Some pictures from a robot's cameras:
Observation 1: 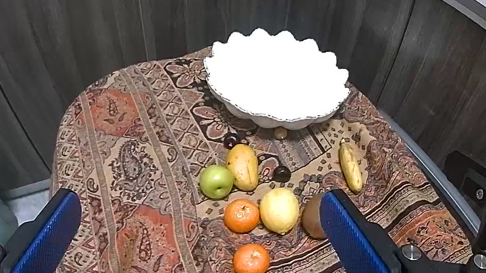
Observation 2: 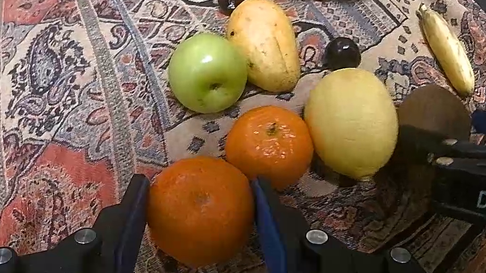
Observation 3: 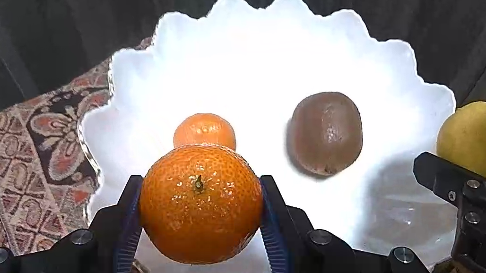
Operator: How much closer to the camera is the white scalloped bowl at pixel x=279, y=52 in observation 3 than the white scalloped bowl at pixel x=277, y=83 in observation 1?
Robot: 32.5 centimetres
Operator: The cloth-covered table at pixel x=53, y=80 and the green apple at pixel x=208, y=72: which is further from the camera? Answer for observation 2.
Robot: the cloth-covered table
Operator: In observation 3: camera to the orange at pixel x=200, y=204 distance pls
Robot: 8.8 centimetres
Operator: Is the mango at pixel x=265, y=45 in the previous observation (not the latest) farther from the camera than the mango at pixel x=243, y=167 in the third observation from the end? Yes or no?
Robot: no
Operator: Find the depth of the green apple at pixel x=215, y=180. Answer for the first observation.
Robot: 39.4 centimetres
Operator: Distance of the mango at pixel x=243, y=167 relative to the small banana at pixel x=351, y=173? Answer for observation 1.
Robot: 17.5 centimetres
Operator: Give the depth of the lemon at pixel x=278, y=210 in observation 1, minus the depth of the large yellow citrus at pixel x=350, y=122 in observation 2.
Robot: 21.7 centimetres
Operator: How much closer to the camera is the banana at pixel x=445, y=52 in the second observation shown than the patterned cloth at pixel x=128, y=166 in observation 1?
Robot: 27.0 centimetres
